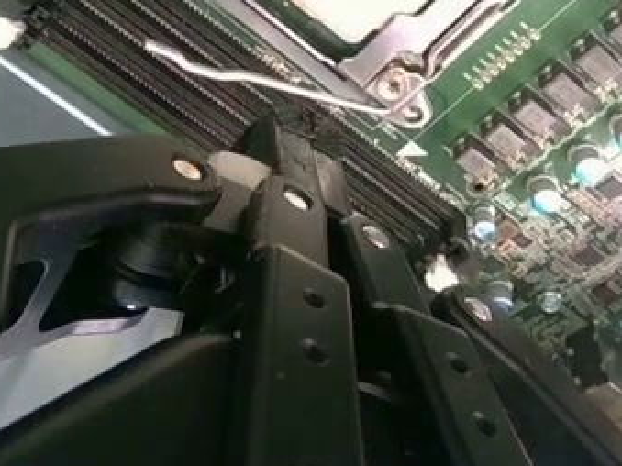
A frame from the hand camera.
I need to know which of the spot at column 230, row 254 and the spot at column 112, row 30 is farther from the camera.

The spot at column 112, row 30 is further.

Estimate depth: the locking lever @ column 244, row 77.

That's 205 millimetres.

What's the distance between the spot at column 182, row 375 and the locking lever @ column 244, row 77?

Looks like 139 millimetres.

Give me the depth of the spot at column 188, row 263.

About 109 millimetres from the camera.

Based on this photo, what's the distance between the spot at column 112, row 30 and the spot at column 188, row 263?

117 millimetres

